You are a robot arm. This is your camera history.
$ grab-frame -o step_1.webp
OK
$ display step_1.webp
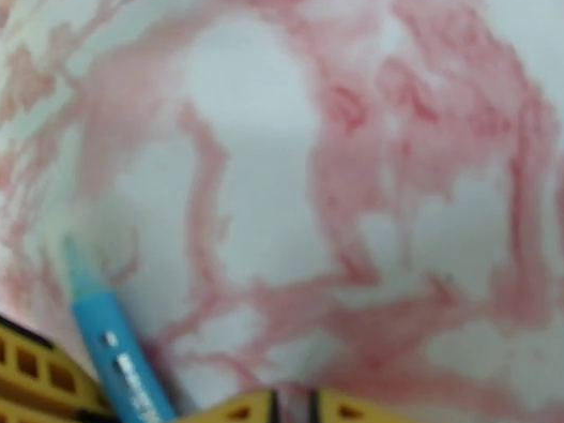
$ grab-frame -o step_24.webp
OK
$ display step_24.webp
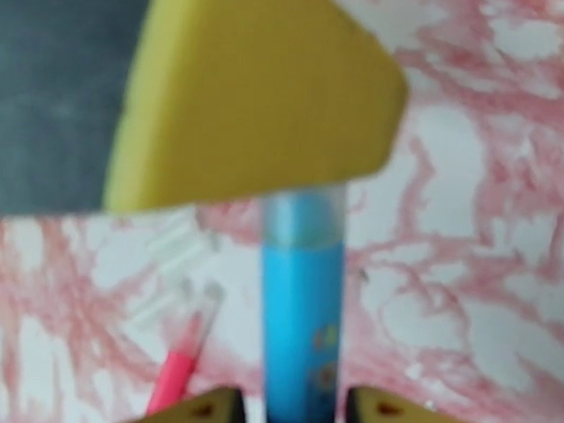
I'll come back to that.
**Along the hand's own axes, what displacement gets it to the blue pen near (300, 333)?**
0cm to the left, 3cm up, 0cm back

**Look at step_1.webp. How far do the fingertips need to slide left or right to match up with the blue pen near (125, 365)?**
5cm to the left

